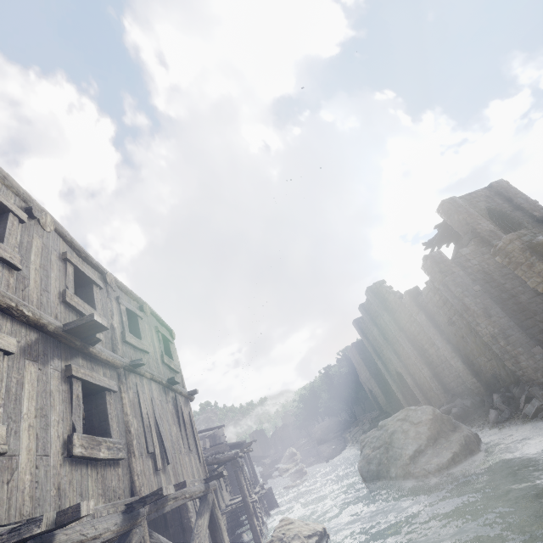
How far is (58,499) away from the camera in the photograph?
133 inches

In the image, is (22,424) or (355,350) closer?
(22,424)

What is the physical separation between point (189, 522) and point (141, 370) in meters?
9.37

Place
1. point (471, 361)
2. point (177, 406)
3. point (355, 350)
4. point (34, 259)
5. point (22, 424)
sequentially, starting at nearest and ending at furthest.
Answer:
point (22, 424), point (34, 259), point (177, 406), point (471, 361), point (355, 350)

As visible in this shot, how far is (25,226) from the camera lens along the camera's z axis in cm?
510

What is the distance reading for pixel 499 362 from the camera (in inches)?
671

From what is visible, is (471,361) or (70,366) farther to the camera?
(471,361)

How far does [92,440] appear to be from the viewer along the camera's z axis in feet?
14.0

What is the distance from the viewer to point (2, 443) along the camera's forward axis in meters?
2.95

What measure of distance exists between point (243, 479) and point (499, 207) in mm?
26993

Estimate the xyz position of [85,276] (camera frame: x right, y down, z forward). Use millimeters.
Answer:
(-4429, 111, 6457)

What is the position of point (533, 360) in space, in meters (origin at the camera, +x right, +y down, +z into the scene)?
(14.36, 4.87, 14.90)

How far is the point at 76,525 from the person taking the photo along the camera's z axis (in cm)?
339

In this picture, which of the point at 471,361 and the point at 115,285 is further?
the point at 471,361

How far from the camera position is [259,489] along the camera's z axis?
20.5 m

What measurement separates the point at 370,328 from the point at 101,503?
110 feet

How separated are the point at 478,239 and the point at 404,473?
1630cm

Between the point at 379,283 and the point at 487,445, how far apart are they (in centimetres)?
1534

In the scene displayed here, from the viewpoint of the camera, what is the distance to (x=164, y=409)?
24.6 ft

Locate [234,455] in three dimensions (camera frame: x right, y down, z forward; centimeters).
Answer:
(-233, 1160, 1714)

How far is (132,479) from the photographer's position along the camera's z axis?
493 cm

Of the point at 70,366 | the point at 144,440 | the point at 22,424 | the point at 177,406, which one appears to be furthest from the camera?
the point at 177,406

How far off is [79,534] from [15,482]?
3.59 feet
